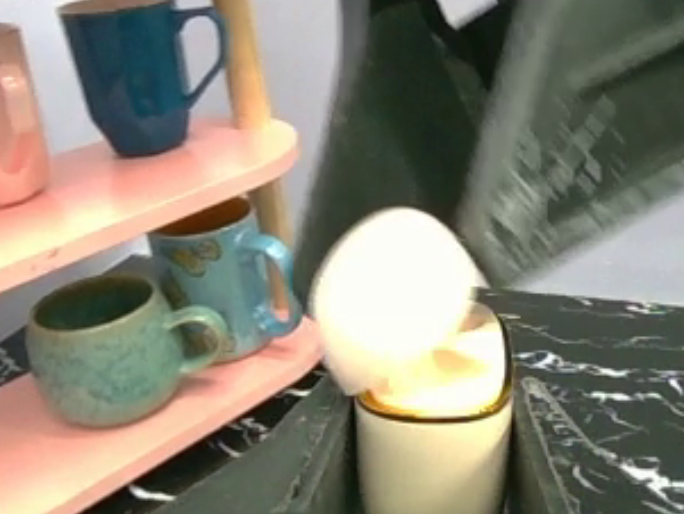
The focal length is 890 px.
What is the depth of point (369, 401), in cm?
12.1
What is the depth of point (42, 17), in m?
0.851
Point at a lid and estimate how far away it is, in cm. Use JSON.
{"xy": [396, 283], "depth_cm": 12.4}
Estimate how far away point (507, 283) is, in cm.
14.1
